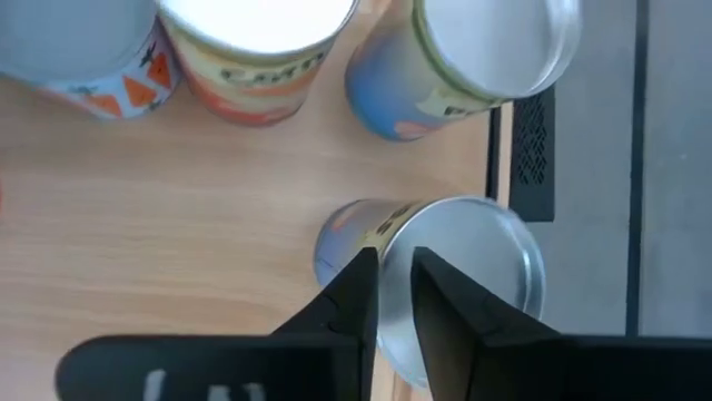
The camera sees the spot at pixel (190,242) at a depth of 18.4 centimeters.
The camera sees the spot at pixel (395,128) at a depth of 19.0 centimeters.
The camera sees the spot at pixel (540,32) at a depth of 12.8 centimeters.
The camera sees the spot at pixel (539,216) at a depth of 104.2 centimeters.
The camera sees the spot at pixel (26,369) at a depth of 16.1 centimeters.
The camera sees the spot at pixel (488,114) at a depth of 23.8 centimeters.
